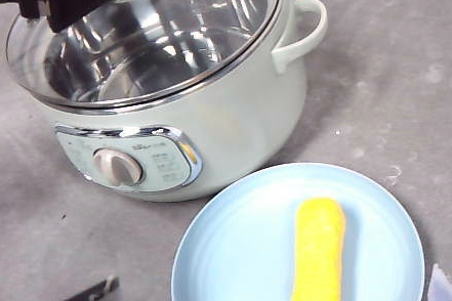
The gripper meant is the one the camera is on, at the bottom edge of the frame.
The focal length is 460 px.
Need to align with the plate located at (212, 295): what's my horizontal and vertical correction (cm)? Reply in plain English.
The offset is 5.4 centimeters left and 13.7 centimeters down.
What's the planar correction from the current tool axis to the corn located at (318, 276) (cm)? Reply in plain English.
The alignment correction needed for the corn located at (318, 276) in the tool frame is 2.9 centimeters right and 10.3 centimeters down.
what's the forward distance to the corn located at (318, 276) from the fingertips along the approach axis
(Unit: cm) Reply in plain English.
18.0 centimeters.
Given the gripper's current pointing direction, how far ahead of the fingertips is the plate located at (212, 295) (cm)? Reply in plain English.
Looks like 20.8 centimeters.
